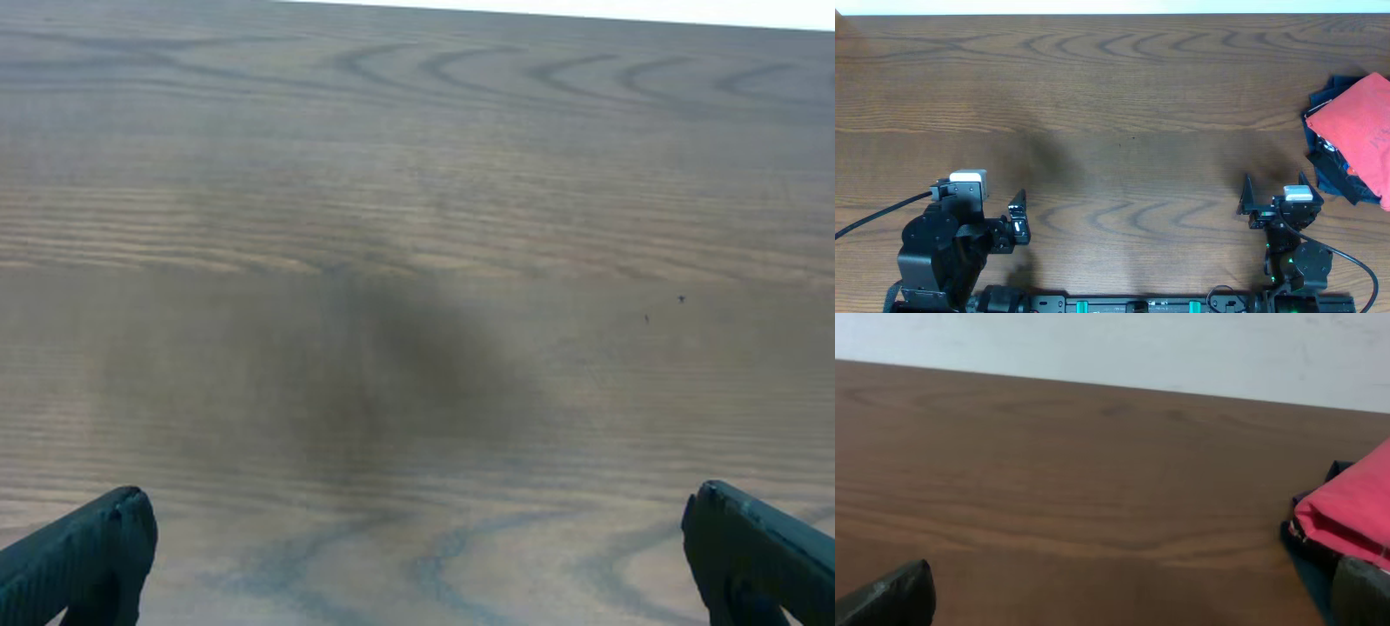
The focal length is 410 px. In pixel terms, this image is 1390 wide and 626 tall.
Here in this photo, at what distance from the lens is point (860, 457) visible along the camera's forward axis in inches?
16.20

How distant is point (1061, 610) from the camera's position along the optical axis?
0.288 m

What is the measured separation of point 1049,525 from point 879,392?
1.104 ft

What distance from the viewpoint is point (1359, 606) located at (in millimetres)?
84

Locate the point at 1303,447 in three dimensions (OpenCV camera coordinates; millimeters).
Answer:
(249, -29, 514)

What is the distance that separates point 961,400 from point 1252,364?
424 mm

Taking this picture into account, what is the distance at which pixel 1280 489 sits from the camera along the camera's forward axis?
43.1cm

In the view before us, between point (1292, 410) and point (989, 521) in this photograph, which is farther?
point (1292, 410)

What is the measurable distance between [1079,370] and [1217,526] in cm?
34.6

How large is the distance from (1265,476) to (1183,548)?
6.43 inches

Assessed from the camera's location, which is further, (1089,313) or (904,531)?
(1089,313)

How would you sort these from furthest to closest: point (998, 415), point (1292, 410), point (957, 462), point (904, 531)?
point (1292, 410) > point (998, 415) > point (957, 462) > point (904, 531)

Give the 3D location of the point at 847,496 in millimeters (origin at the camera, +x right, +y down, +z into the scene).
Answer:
(-231, 22, 364)

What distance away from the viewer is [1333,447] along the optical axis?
20.42 inches

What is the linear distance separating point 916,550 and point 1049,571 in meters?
0.104

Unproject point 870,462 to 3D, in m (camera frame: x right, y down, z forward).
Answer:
(-0.237, -0.007, 0.405)

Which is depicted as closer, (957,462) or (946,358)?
(957,462)

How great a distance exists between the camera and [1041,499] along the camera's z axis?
38.3 cm

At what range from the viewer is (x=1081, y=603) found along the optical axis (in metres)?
0.294

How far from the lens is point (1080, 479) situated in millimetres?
414

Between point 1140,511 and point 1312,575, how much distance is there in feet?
0.508

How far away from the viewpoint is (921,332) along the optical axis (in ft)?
1.901

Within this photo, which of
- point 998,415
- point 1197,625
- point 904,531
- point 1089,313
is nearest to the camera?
point 1197,625
